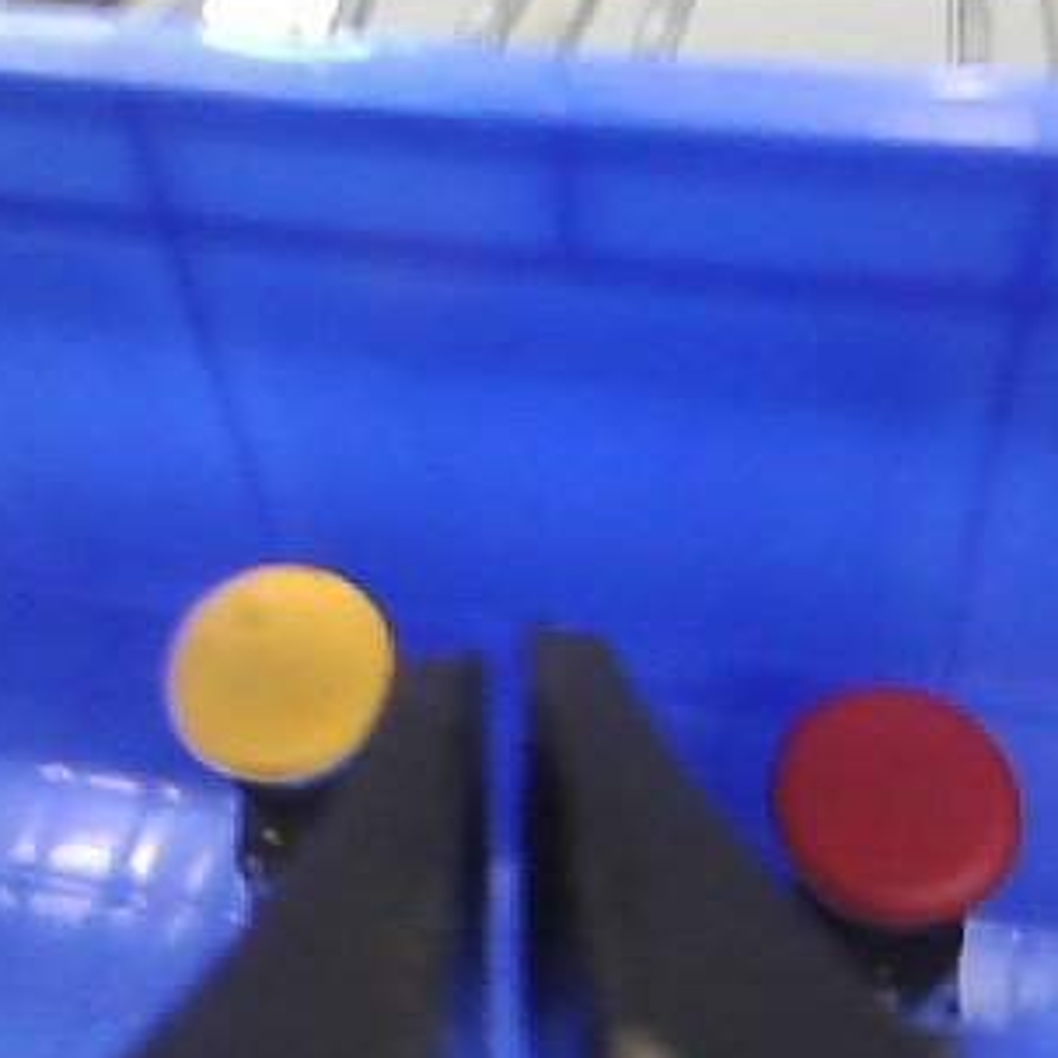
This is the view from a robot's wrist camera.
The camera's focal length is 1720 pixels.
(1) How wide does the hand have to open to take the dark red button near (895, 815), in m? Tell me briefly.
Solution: Edge to edge, the dark red button near (895, 815) spans 0.037 m.
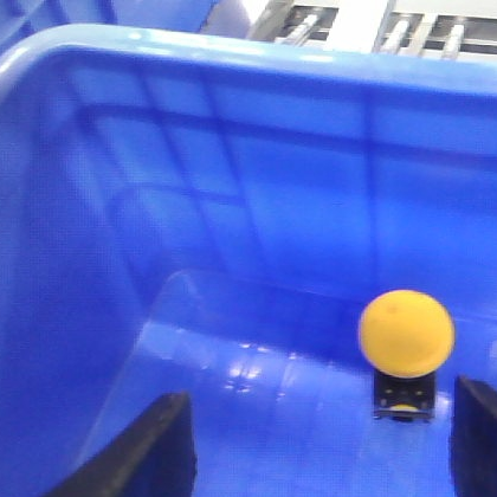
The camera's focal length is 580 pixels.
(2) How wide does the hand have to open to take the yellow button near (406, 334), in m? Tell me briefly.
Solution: Edge to edge, the yellow button near (406, 334) spans 0.038 m.
